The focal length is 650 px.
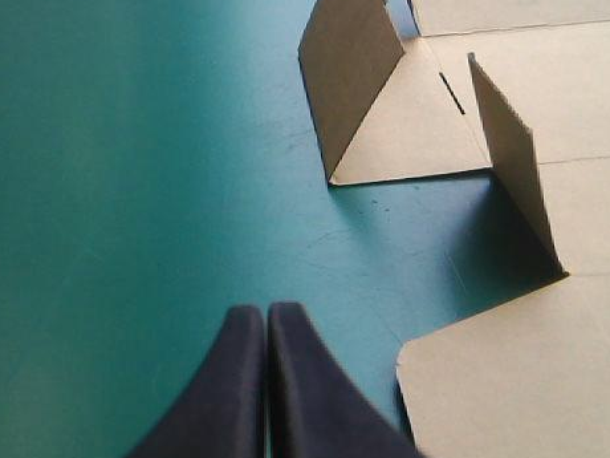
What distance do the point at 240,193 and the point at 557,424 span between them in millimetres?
218

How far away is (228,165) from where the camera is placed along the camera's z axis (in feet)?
1.448

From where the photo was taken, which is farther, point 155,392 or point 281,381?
point 155,392

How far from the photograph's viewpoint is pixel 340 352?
1.090ft

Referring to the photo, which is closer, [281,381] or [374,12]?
[281,381]

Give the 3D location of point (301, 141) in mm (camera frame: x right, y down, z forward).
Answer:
(-2, -62, 461)

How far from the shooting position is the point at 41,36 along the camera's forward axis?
58.7 cm

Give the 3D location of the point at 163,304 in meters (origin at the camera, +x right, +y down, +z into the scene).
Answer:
(-0.076, 0.041, 0.354)

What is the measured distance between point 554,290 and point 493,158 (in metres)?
0.103

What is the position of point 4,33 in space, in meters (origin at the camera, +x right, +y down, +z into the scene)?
(-0.282, -0.183, 0.591)

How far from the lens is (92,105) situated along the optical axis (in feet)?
1.632

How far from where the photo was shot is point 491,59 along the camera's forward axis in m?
0.538

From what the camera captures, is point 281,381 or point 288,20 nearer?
point 281,381

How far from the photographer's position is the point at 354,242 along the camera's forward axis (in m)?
0.387

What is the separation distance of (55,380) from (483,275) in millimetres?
229

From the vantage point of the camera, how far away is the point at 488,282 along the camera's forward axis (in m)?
0.365

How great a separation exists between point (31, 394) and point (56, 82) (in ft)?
0.980

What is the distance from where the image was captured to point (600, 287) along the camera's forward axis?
36.2 cm

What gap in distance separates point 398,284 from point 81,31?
0.406 metres

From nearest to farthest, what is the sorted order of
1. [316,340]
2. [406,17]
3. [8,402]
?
[316,340]
[8,402]
[406,17]

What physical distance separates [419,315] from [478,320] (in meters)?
0.029

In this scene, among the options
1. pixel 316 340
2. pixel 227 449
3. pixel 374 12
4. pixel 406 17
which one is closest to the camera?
pixel 227 449

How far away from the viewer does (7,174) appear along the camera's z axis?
437 mm
